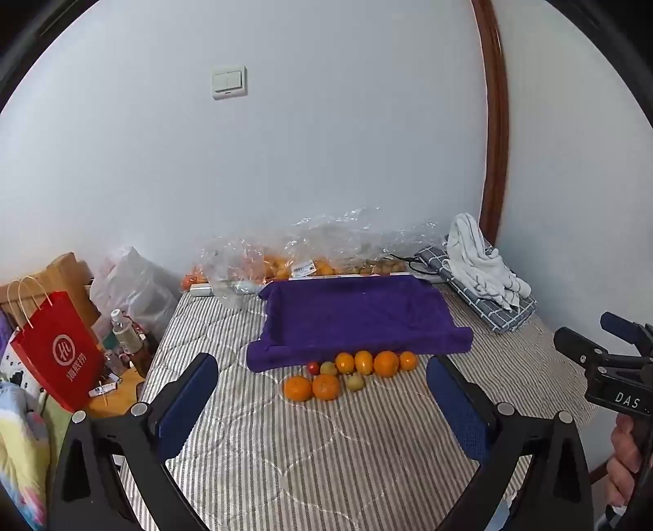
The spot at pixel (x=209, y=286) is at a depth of 56cm.
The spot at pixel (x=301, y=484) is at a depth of 23cm.
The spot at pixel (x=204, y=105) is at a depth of 46cm.
